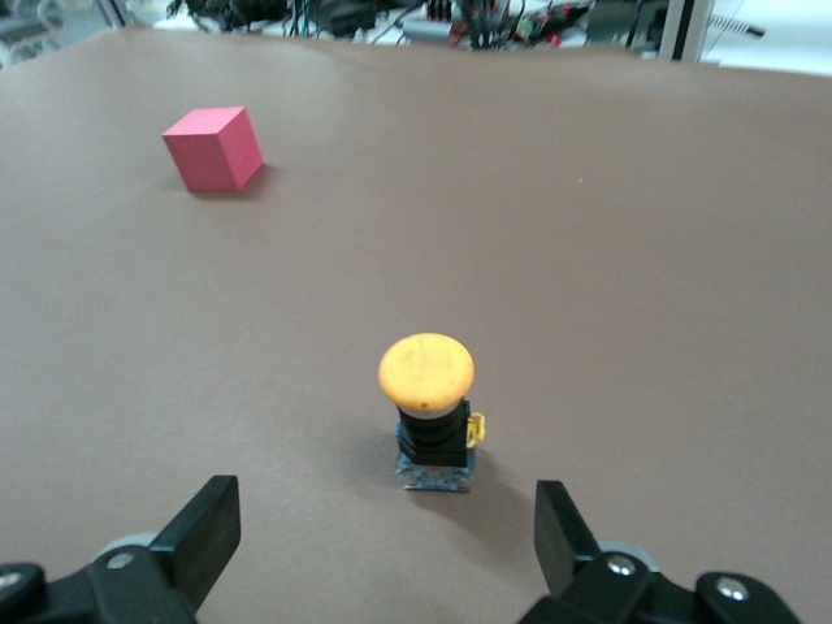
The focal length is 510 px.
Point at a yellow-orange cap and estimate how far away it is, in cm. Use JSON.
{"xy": [425, 371], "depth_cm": 19.1}
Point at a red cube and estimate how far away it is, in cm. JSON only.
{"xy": [212, 143], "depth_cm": 45.4}
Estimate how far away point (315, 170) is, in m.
0.50
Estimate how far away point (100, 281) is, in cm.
40.7
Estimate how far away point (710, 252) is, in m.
0.34
